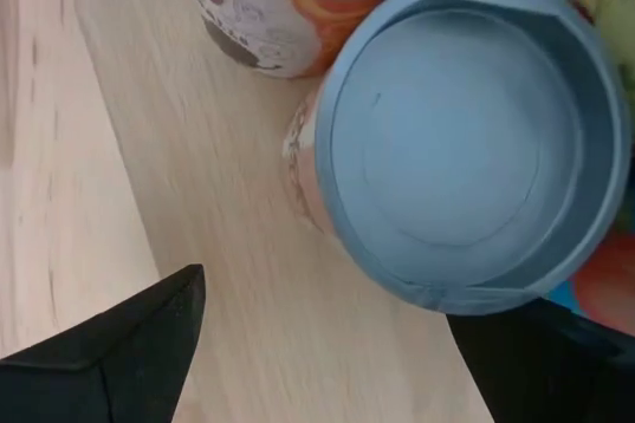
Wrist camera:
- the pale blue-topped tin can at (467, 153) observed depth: 8.3 cm.
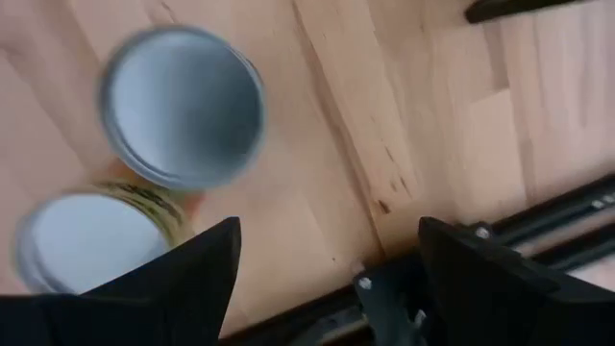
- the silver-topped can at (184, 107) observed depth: 11.6 cm.
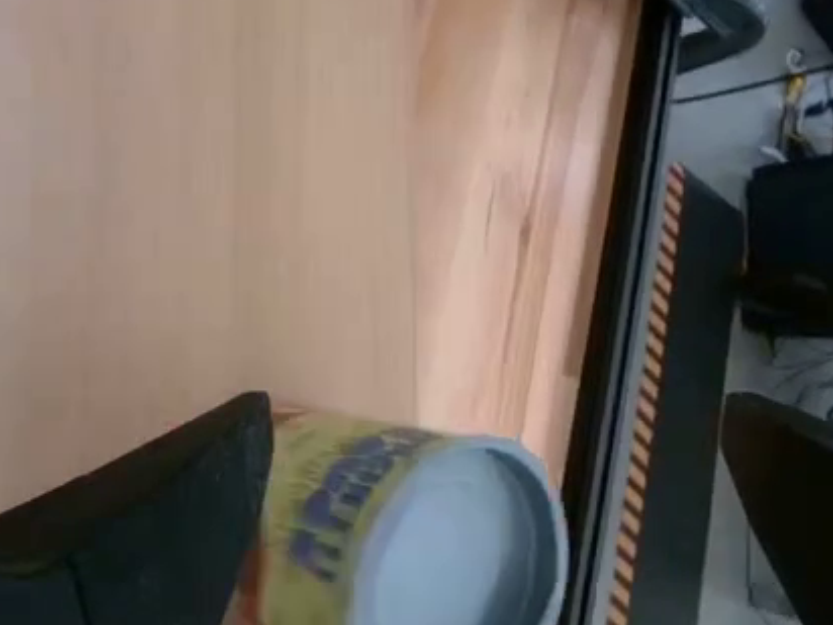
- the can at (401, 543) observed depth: 13.8 cm.
